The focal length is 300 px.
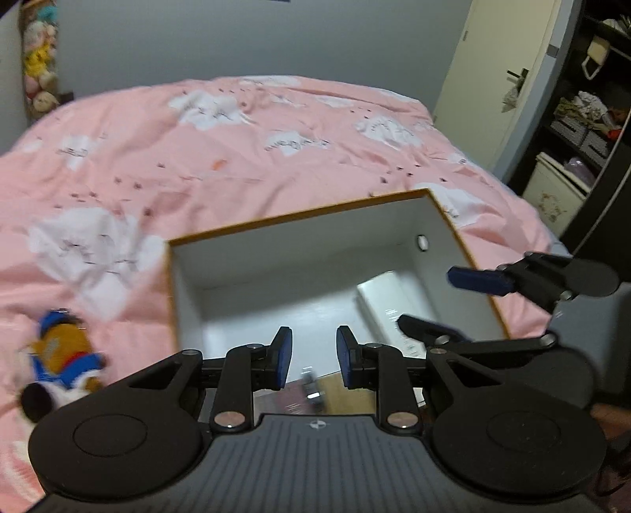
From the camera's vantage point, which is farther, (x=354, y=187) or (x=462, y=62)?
(x=462, y=62)

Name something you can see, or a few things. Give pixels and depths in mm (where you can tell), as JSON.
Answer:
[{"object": "stuffed toy", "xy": [65, 355]}, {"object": "pink bed", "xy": [237, 158], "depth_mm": 570}, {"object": "white packet", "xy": [389, 304], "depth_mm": 340}, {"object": "open box", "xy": [300, 253], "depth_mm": 358}]

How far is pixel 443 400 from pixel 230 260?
0.29 meters

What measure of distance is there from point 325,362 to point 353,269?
12.9 centimetres

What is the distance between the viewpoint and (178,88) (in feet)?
2.21

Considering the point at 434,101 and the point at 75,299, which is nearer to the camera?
the point at 75,299

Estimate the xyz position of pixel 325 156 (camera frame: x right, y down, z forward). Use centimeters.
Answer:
(1.7, -23.7, 62.4)

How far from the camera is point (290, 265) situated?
1.235 feet

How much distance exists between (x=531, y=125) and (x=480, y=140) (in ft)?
1.56

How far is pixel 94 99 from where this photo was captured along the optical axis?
57.3cm

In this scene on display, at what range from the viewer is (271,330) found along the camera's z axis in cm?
34.6

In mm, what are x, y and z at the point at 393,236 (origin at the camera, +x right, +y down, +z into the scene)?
(103, -37, 390)

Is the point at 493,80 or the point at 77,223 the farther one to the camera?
the point at 493,80

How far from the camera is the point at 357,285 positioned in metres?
0.35

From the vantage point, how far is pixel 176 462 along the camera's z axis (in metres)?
0.04

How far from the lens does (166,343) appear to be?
30.9 centimetres

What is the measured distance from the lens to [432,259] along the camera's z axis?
1.147ft

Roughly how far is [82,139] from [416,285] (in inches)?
30.48
